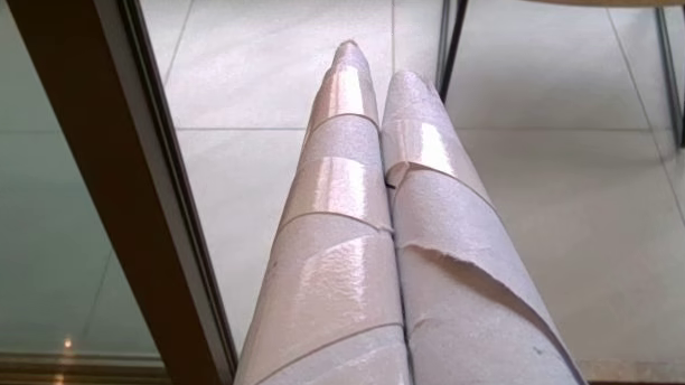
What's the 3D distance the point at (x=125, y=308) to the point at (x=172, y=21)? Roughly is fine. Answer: 1.2 m
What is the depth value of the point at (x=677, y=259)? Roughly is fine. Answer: 1.5 m
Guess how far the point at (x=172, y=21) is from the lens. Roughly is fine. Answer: 2.0 m
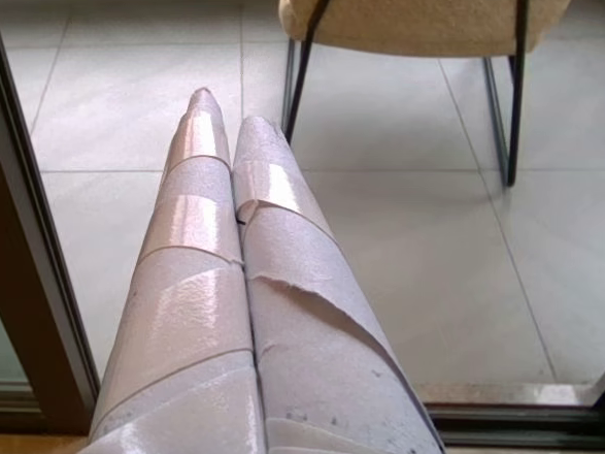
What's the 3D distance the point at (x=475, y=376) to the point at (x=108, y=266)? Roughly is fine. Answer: 0.8 m
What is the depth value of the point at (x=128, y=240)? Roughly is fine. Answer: 1.5 m
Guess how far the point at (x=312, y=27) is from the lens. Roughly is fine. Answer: 1.5 m
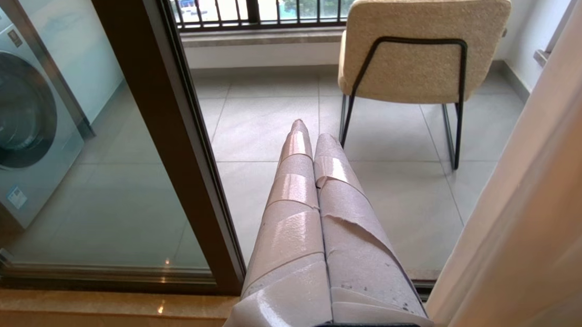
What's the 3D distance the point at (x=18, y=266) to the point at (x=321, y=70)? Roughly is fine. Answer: 1.9 m
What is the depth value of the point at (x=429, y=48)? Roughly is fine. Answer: 1.3 m
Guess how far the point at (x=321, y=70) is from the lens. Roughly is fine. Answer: 2.3 m
